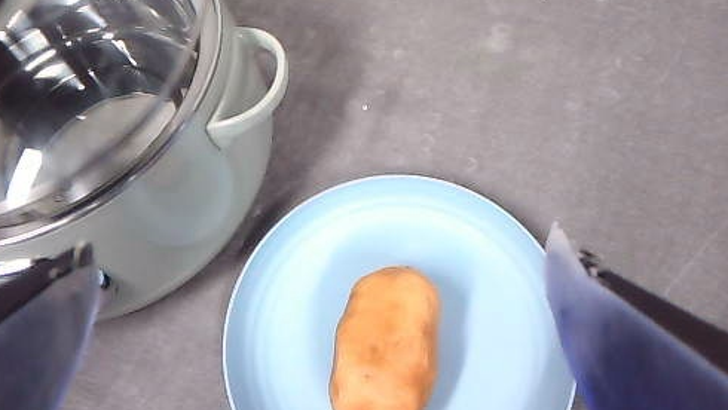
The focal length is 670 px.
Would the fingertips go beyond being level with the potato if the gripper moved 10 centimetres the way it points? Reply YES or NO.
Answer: NO
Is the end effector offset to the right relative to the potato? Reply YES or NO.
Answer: NO
